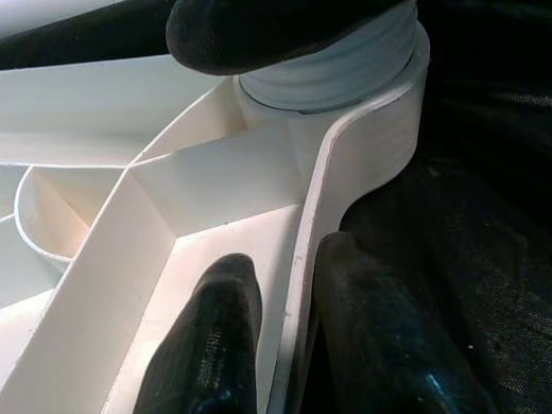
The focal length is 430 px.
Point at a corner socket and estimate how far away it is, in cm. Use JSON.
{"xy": [345, 72], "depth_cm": 11.3}
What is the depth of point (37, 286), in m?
0.153
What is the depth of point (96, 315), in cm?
11.9
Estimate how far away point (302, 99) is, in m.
0.122
